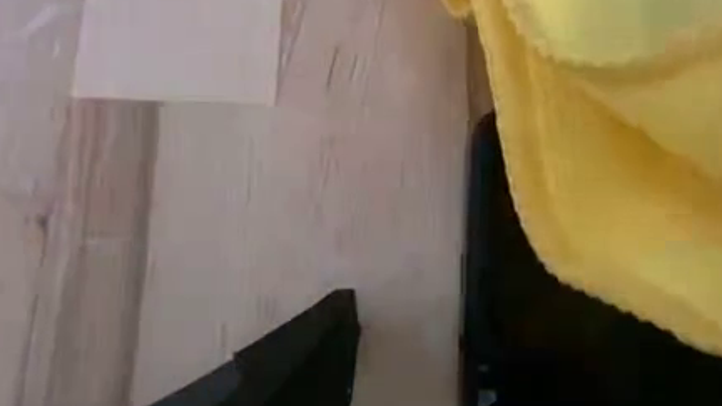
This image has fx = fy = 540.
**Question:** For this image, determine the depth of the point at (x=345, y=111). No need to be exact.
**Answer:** About 5 inches

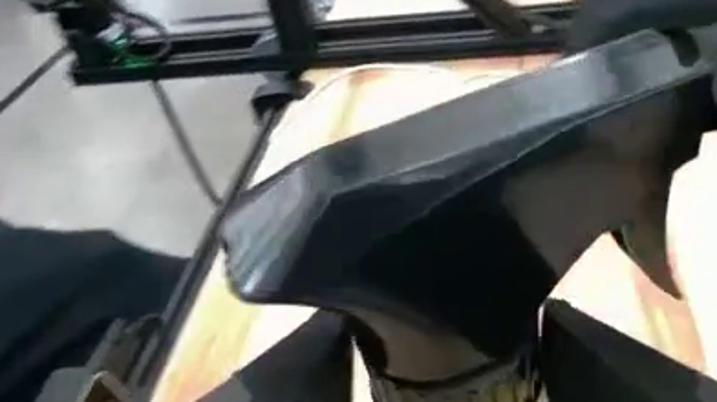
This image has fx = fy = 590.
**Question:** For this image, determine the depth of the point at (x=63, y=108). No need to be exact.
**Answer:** About 103 inches

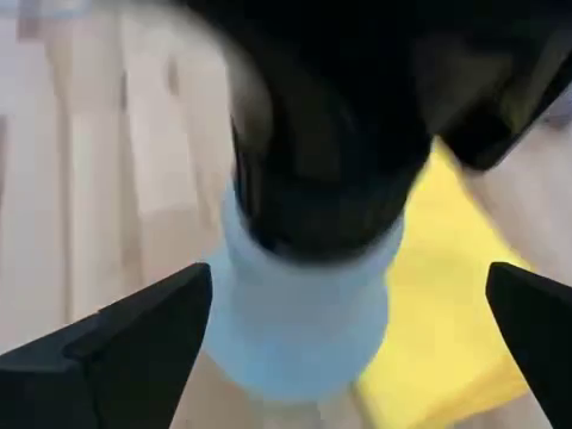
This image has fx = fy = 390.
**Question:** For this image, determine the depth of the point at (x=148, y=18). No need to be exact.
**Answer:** About 16 inches

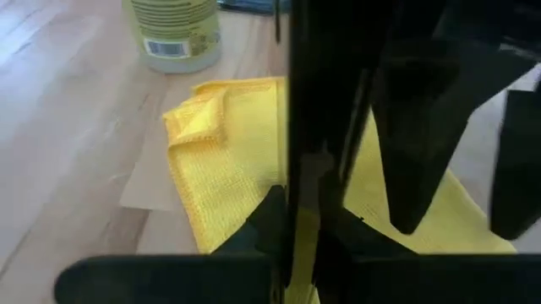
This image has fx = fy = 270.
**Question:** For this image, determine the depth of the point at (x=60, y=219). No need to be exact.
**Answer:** About 7 inches

